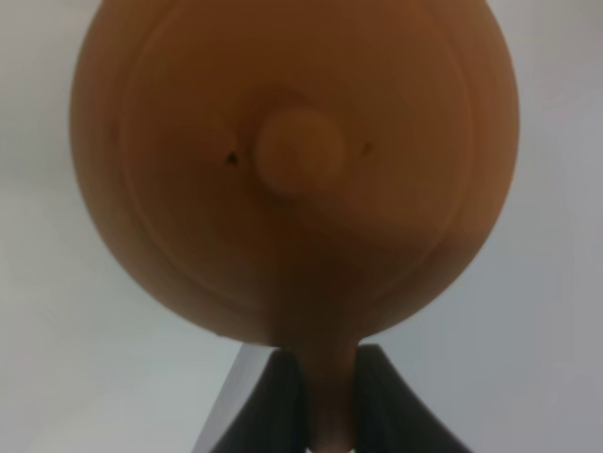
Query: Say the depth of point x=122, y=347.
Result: 30.0cm.
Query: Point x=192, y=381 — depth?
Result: 38.8cm.
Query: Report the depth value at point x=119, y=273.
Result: 26.0cm.
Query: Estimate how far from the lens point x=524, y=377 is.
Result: 42.2cm.
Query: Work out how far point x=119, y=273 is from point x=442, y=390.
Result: 25.4cm.
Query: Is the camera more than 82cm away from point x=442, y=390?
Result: No.
